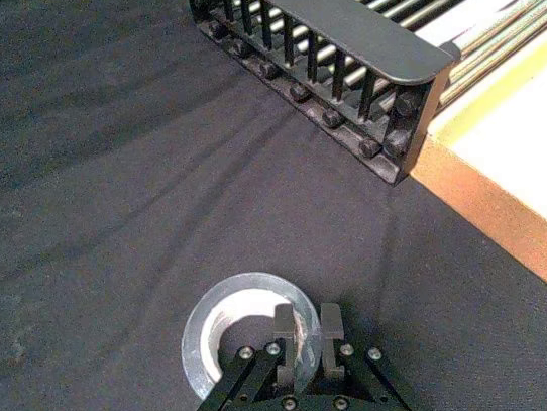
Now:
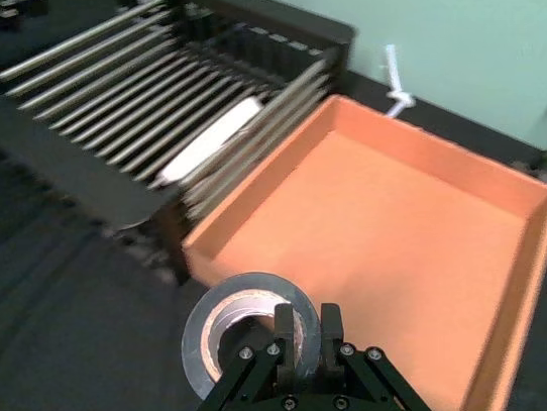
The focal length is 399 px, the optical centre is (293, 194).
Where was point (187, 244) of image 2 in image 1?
[431, 131]
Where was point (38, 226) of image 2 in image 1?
[236, 94]
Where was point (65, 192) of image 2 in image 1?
[322, 31]
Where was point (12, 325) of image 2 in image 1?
[214, 187]
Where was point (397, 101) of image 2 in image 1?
out of view
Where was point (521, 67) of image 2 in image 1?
out of view
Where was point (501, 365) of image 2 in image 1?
out of view
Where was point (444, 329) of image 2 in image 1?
out of view
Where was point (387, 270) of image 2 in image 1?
out of view
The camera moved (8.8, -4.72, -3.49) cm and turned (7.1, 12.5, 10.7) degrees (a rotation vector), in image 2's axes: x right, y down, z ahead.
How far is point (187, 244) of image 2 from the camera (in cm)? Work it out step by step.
Match in image 1: (431, 131)
Lens distortion: small
Without the rotation = (431, 131) rotated by (-7.1, -12.5, -10.7) degrees = (330, 167)
Disparity in x = 330 − 187 = 143 px
Pixels from centre = 330 − 293 = 37 px
Depth = (focal length × move right − pixels from centre × move ahead) ÷ disparity = (399 × 8.8 − 37 × (-3.49)) ÷ 143 = (3511.2 − (-129.13)) ÷ 143 = 3640.33 ÷ 143 = 25.5 cm
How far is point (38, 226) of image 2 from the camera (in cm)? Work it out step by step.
Match in image 1: (236, 94)
Lens distortion: small
Without the rotation = (236, 94) rotated by (-7.1, -12.5, -10.7) degrees = (131, 162)
Disparity in x = 131 − 38 = 93 px
Pixels from centre = 131 − 293 = -162 px
Depth = (focal length × move right − pixels from centre × move ahead) ÷ disparity = (399 × 8.8 − (-162) × (-3.49)) ÷ 93 = (3511.2 − 565.38) ÷ 93 = 2945.82 ÷ 93 = 31.7 cm
